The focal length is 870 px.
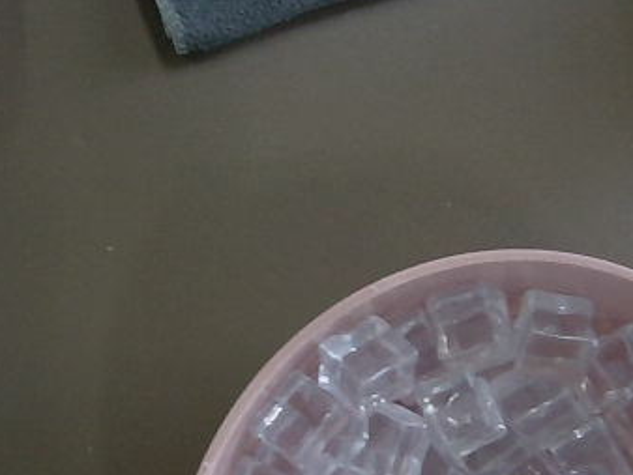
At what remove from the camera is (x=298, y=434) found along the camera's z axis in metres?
0.268

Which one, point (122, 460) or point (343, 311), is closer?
point (343, 311)

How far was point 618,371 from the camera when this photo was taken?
28.0 centimetres

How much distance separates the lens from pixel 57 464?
1.054 ft

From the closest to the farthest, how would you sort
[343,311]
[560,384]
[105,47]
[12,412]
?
[343,311], [560,384], [12,412], [105,47]

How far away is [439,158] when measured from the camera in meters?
0.353

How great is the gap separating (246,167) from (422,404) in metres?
0.122

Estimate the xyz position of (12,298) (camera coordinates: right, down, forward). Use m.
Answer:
(-0.115, 0.023, 0.328)

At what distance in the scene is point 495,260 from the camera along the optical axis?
254 millimetres

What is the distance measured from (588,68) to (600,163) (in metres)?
0.041

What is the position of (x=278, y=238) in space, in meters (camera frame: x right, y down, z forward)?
(-0.015, 0.000, 0.341)

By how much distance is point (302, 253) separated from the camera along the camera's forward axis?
0.342 meters

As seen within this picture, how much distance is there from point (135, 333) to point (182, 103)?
92 mm

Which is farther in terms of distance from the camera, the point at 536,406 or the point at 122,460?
the point at 122,460

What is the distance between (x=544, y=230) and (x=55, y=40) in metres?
0.209

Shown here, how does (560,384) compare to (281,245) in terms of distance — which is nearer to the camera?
(560,384)

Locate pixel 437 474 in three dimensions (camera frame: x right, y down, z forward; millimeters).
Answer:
(40, 79, 285)

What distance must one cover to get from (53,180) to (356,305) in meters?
0.150

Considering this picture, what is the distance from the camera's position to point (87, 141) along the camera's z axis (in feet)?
1.112

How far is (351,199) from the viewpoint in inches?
13.64

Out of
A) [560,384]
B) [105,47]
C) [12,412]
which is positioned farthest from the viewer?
[105,47]

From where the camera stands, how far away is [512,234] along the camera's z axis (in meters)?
0.352

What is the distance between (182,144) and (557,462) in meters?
0.183
